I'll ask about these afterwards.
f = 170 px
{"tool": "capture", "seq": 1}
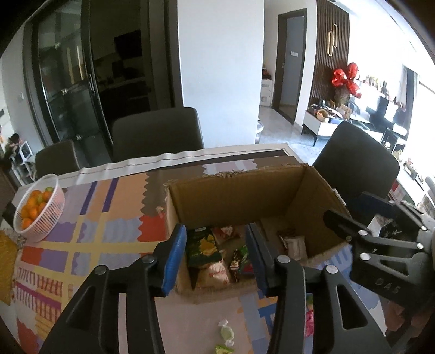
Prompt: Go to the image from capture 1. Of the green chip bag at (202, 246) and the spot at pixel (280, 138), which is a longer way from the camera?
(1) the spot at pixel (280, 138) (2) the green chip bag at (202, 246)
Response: (1) the spot at pixel (280, 138)

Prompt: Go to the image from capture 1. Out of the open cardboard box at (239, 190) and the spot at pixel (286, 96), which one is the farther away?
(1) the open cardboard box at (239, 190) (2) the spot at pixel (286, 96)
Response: (2) the spot at pixel (286, 96)

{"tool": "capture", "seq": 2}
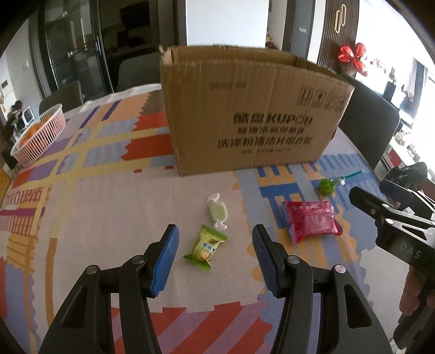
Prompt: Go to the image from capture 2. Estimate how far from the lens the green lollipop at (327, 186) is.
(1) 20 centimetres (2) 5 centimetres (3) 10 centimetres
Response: (1) 20 centimetres

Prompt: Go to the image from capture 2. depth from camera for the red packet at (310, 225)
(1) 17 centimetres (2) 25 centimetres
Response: (1) 17 centimetres

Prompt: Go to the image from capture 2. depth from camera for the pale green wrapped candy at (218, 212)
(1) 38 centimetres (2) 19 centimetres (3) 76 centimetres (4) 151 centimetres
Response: (2) 19 centimetres

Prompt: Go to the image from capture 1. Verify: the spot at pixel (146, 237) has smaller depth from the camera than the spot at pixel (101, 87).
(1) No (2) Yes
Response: (2) Yes

